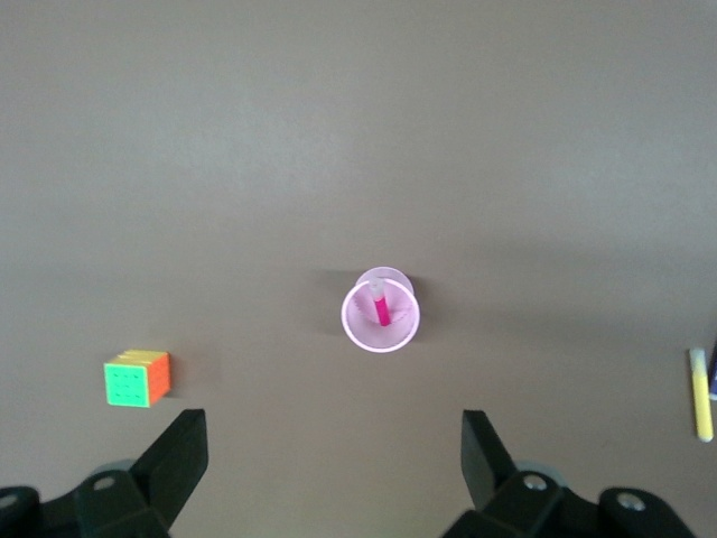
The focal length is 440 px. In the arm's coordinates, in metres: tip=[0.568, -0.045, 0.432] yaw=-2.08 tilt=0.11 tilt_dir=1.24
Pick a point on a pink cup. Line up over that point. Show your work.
Pink cup: at (365, 331)
Spot straight below the gripper: (384, 295)
Gap right in the picture: about -0.026 m
Gap up in the picture: about -0.054 m
Picture right, in the arm's axes = (cos(yaw), sin(yaw)) = (cos(-2.08), sin(-2.08)) = (-0.487, -0.873)
Picture up, in the arm's axes = (-sin(yaw), cos(yaw)) = (0.873, -0.487)
Move = gap right * picture right + gap up * picture up = -0.026 * (-0.487, -0.873) + (-0.054) * (0.873, -0.487) = (-0.034, 0.049) m
New position = tip + move = (0.568, -0.045) + (-0.034, 0.049) = (0.534, 0.004) m
Distance to move = sqrt((-0.034)^2 + 0.049^2) = 0.060 m
Lined up before moving (within 0.02 m)? 0.060 >= 0.02, so no
